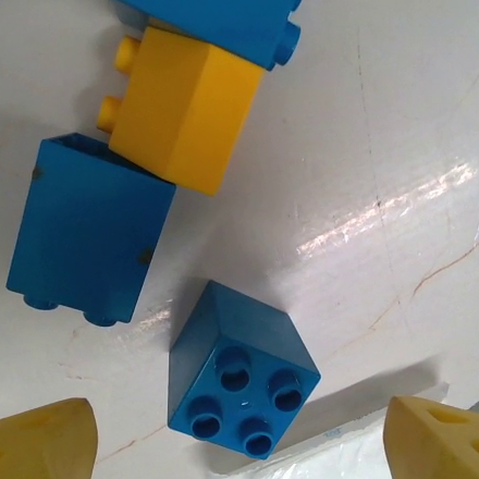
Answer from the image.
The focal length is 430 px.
If things can only be pushed rightward in the camera's view, which of the yellow lego at (177,122) or the blue plastic brick at (95,211) should be pushed to widen the gap between them?
Answer:
the yellow lego
If the larger blue brick at (255,29) were in the middle of the frame, which direction, left or right, would the camera turn to put the yellow lego at (177,122) there instead?
Answer:
left
Taking horizontal pixel position as a number rising toward the right, does the blue plastic brick at (95,211) score higher than the larger blue brick at (255,29)?
Answer:
no
If pixel rows were numbered from the bottom of the photo upward, which of the yellow lego at (177,122) or the blue plastic brick at (95,211) would sit on a lower-numbered row?
Answer:
the blue plastic brick
